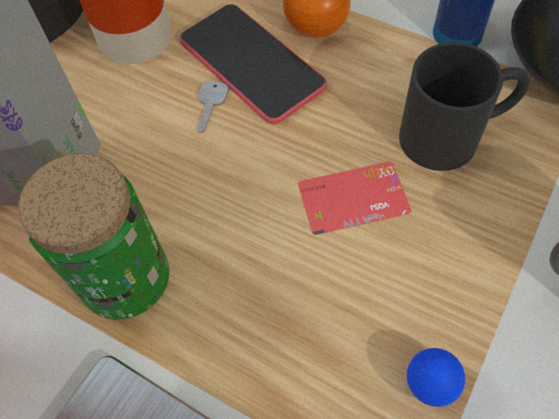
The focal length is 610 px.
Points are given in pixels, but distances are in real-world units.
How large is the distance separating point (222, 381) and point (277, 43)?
0.331 m

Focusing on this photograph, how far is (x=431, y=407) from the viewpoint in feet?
1.436

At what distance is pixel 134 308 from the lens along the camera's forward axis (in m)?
0.462

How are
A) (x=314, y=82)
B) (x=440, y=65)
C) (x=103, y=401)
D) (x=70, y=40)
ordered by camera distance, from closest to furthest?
(x=103, y=401), (x=440, y=65), (x=314, y=82), (x=70, y=40)

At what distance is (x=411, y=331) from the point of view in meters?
0.466

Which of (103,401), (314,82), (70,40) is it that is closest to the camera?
(103,401)

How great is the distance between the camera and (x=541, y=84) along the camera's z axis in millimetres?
535

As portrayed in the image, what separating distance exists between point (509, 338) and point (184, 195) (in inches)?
11.30

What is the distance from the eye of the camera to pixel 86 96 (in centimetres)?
59.4

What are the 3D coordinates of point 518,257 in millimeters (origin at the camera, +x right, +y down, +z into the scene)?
(192, 38, 492)

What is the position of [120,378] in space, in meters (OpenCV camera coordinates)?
(-0.115, 0.123, 0.446)

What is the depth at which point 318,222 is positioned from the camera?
51.4 cm

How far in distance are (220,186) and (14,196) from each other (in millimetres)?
173

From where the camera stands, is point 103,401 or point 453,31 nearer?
point 103,401

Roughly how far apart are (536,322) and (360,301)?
0.438ft

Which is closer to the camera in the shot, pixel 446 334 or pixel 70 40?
pixel 446 334

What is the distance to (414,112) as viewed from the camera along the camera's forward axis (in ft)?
1.625

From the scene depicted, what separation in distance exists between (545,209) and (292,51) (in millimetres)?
275

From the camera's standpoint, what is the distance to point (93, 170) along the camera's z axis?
1.285 ft

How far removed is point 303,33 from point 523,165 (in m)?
0.239

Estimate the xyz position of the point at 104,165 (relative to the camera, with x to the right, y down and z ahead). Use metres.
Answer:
(-0.112, -0.028, 0.393)

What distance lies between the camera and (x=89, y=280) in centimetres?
40.6

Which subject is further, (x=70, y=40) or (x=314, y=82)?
(x=70, y=40)
